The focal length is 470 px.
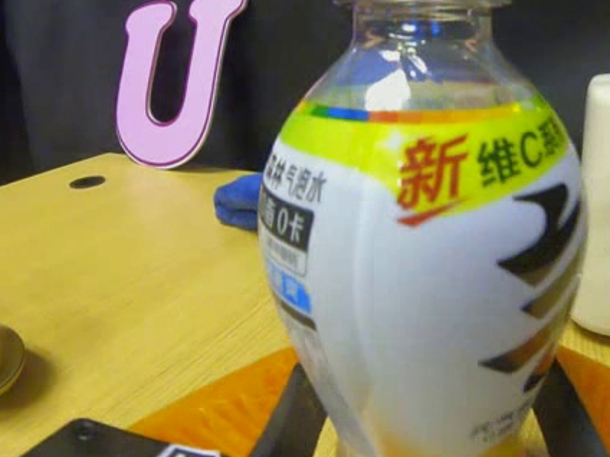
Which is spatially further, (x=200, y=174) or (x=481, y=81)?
(x=200, y=174)

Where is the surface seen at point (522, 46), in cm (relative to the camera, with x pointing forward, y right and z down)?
(37.7, 20.6, -20.0)

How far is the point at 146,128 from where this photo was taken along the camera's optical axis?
706 mm

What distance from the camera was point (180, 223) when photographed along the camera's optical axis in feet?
1.615

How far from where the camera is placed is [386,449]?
0.095 metres

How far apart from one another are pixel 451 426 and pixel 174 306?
10.64 inches

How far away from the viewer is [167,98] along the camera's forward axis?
0.694 metres

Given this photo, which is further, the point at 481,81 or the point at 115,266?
the point at 115,266

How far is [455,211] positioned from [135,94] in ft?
2.438

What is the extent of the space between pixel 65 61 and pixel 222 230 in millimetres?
724

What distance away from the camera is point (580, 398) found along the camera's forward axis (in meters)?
0.102

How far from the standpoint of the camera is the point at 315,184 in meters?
0.073

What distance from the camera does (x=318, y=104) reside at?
3.06 inches

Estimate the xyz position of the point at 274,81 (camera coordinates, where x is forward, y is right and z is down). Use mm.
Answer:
(577, -48, -213)

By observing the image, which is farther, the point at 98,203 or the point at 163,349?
the point at 98,203

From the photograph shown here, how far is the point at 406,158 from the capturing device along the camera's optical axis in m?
0.065

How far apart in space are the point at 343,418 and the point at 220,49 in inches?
23.35
